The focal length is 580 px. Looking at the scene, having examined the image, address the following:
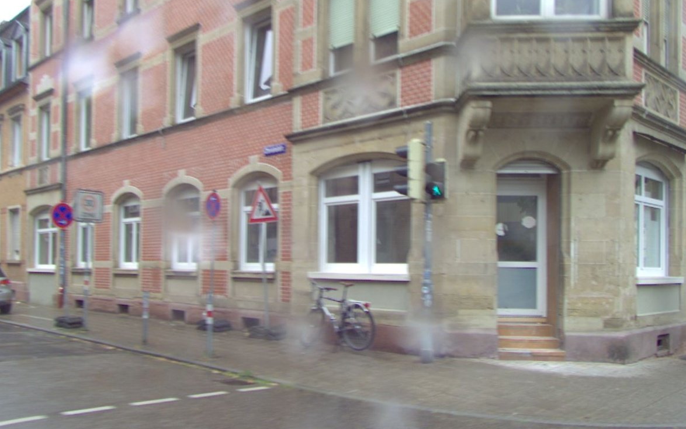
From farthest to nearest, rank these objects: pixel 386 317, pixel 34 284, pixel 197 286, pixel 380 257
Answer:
pixel 34 284 > pixel 197 286 > pixel 380 257 > pixel 386 317

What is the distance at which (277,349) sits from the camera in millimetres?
9617

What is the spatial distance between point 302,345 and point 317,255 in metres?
1.70

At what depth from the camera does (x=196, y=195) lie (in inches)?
550

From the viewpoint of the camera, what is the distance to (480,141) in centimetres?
886

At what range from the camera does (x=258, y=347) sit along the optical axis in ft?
33.1

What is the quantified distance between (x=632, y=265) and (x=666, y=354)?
201 centimetres

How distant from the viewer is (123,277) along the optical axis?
15556 mm

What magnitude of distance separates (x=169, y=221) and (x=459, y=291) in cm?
820

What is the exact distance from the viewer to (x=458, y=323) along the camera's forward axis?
902 cm

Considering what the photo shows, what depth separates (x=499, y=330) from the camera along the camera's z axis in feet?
30.9

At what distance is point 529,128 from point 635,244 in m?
2.43

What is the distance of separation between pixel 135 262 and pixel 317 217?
7.11 meters

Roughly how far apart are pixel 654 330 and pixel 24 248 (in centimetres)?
1909

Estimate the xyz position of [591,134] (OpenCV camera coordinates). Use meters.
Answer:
(3.75, -1.15, 9.29)

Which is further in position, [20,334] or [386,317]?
[20,334]

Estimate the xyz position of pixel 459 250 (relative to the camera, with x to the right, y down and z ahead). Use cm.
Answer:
(177, 54, 910)

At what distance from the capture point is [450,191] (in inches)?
360

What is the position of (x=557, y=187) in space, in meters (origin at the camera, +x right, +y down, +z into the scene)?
(3.38, -0.39, 9.60)

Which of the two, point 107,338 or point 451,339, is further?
point 107,338

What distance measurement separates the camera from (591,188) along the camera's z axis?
9.24m

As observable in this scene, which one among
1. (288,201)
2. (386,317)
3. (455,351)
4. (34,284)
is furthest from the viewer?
(34,284)

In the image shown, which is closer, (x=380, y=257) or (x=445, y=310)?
(x=445, y=310)
